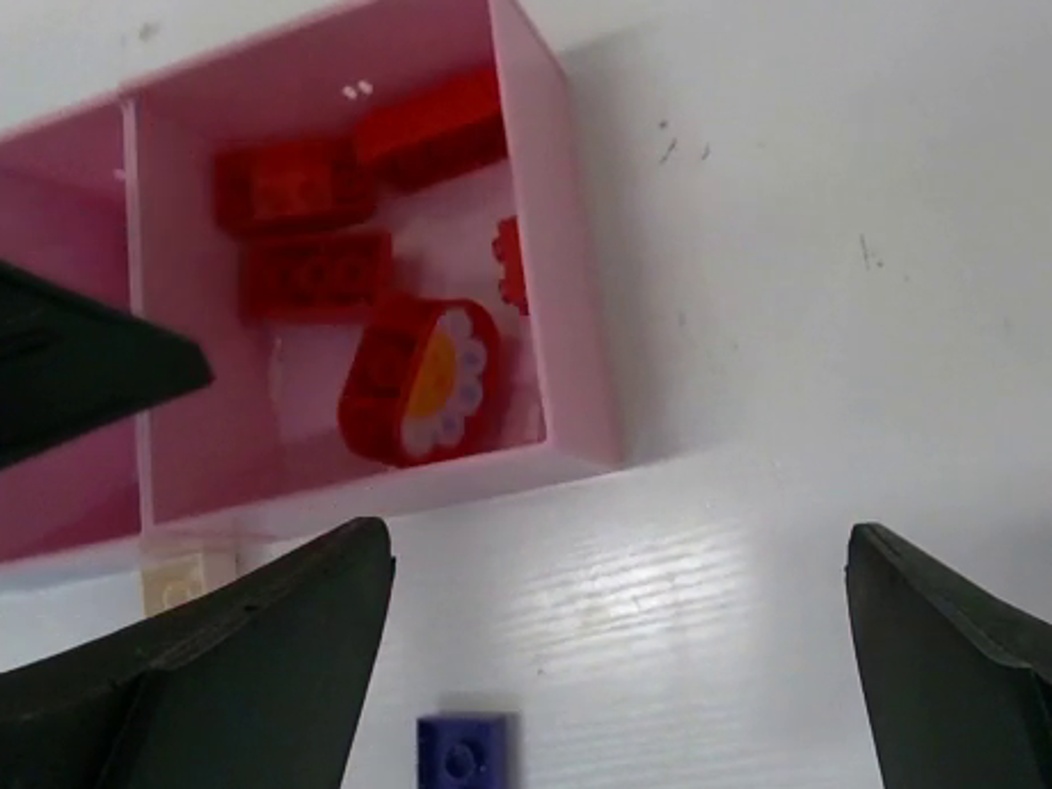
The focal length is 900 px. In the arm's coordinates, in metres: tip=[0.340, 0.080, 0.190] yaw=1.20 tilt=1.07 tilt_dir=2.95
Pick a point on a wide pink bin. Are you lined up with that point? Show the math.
Wide pink bin: at (561, 229)
Going straight down, the gripper lands at: (786, 565)
Offset right in the image ≈ -0.069 m
Offset up in the image ≈ 0.115 m
Image right, in the arm's axes = (cos(yaw), sin(yaw)) = (cos(1.20), sin(1.20)) = (0.362, 0.932)
Image up, in the arm's axes = (-sin(yaw), cos(yaw)) = (-0.932, 0.362)
Move = offset right × image right + offset up × image up = -0.069 × (0.362, 0.932) + 0.115 × (-0.932, 0.362) = (-0.132, -0.023) m
New position = tip + move = (0.340, 0.080) + (-0.132, -0.023) = (0.208, 0.057) m
Length of the move = √((-0.132)² + (-0.023)²) = 0.134 m
Lined up (within 0.02 m)? 0.134 ≥ 0.02, so no
